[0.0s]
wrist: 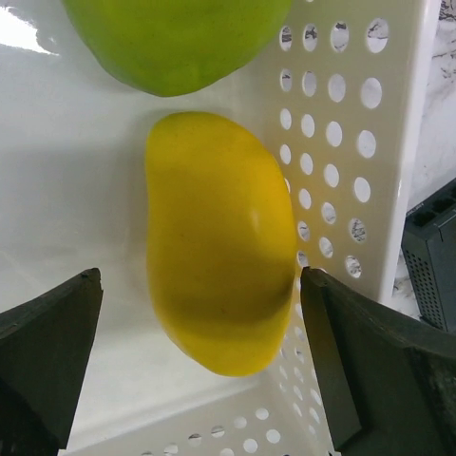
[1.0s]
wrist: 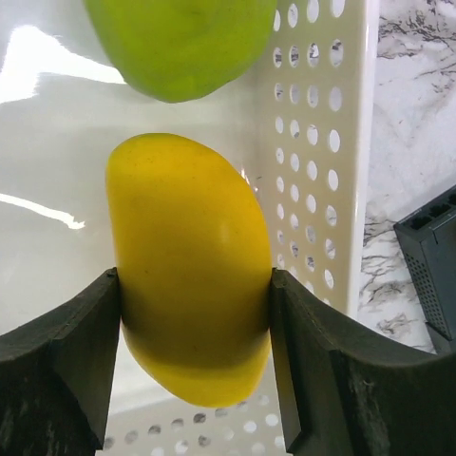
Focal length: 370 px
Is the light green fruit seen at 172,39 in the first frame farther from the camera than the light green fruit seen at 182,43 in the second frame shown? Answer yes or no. No
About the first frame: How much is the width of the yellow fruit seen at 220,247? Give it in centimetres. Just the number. 5.9
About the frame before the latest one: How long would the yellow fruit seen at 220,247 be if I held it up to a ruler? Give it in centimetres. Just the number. 10.8
